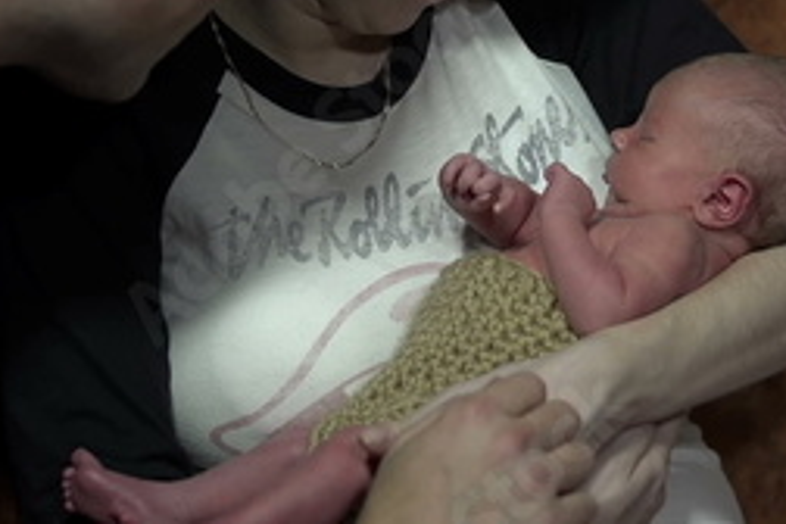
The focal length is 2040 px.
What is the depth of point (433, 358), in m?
1.561
